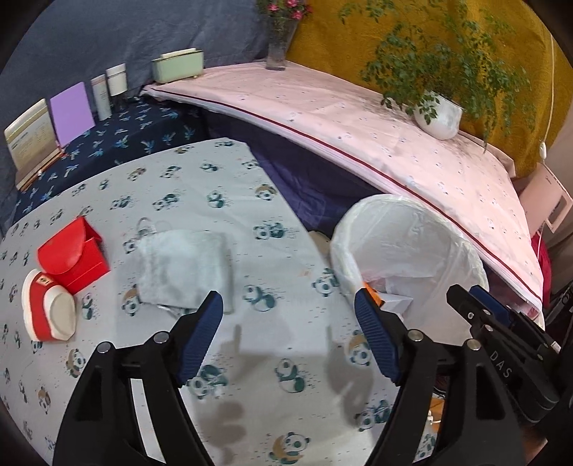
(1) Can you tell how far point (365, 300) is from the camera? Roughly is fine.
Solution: 10 centimeters.
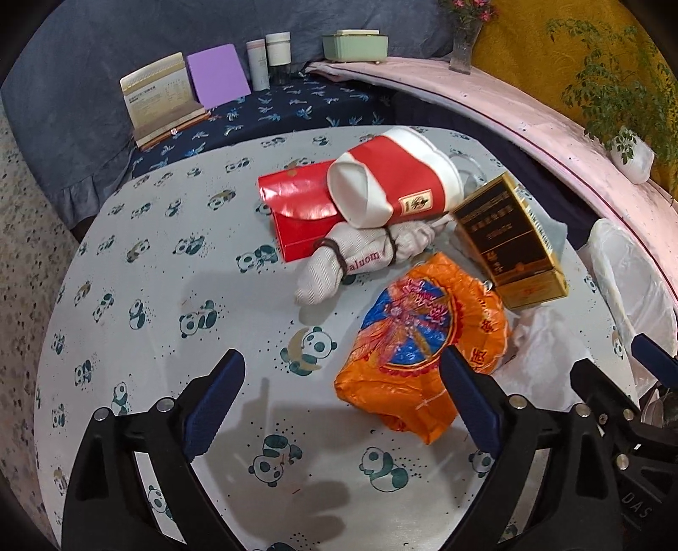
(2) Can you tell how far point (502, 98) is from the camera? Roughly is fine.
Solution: 52 centimeters.
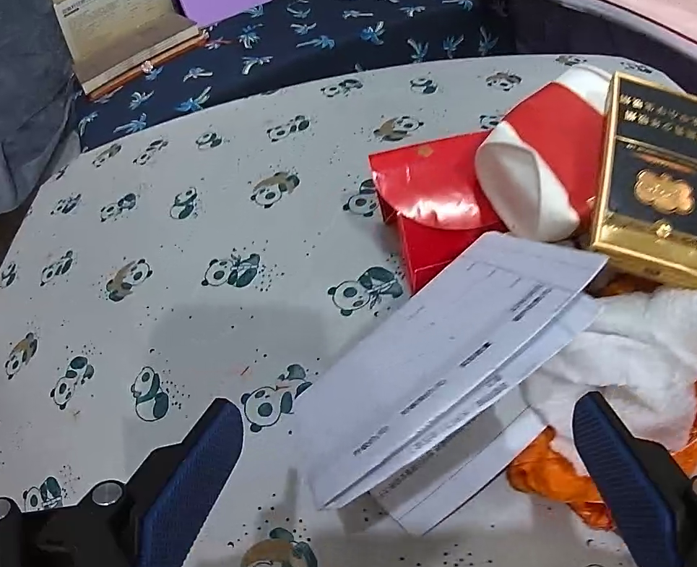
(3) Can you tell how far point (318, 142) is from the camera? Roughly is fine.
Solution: 32 centimeters.
